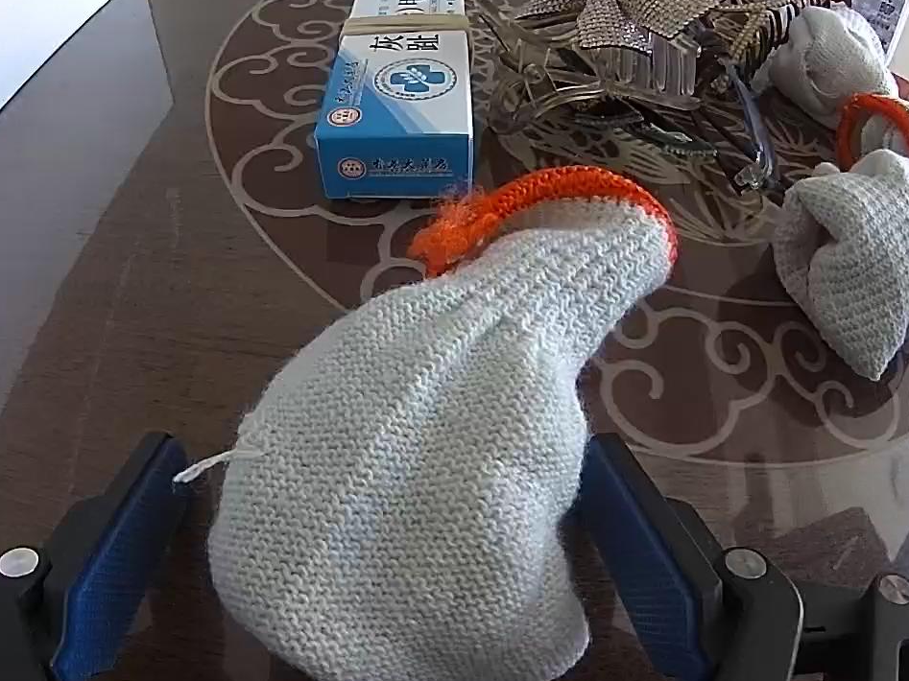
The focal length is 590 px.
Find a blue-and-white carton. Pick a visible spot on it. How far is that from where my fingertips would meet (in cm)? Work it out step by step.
Where the fingertips would meet: pixel (375, 442), depth ≈ 13.1 cm
Blue-and-white carton: pixel (400, 79), depth ≈ 17.1 cm
Ahead = object depth - fingertip depth = 17.1 - 13.1 = 4.0 cm
Right of the fingertips ≈ 0.8 cm
Down from the fingertips ≈ -9.8 cm
Distance = √(ahead² + right² + down²) = √(4.0² + 0.8² + (-9.8)²) = 10.6 cm
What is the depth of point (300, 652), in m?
0.076
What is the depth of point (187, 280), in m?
0.162
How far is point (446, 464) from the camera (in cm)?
8.8
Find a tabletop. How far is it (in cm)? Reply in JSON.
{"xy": [55, 293], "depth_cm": 15.9}
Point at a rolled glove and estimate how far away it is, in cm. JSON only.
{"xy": [419, 464], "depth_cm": 8.8}
